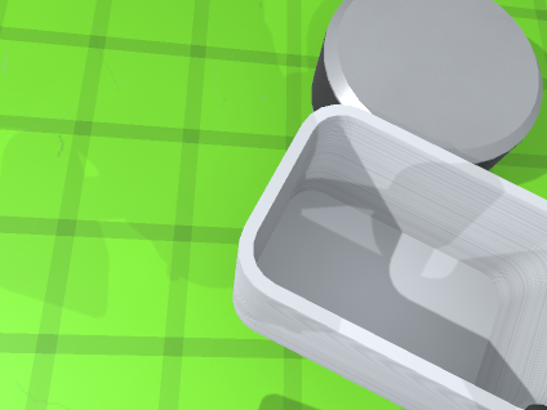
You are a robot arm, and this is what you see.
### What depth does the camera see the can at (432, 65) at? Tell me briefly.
It's roughly 18.4 centimeters from the lens.

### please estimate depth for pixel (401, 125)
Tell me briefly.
Around 17.3 centimeters.

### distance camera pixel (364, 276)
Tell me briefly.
Maybe 18.4 centimeters.

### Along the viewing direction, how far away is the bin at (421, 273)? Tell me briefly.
Approximately 18.6 centimeters.

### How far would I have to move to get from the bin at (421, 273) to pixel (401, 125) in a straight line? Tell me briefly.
Best guess: 5.6 centimeters.

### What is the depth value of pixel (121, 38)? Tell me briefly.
I'd say 21.7 centimeters.

